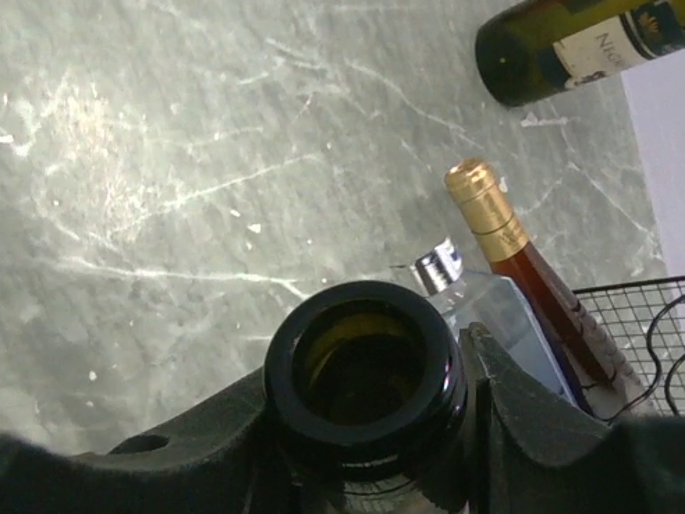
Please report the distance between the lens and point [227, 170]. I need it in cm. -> 31.2 cm.
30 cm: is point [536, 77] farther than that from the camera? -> Yes.
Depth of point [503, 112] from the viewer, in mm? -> 470 mm.
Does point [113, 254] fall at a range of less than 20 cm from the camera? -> No.
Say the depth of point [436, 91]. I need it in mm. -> 421 mm.
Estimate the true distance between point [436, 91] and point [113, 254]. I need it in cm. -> 24.9 cm.
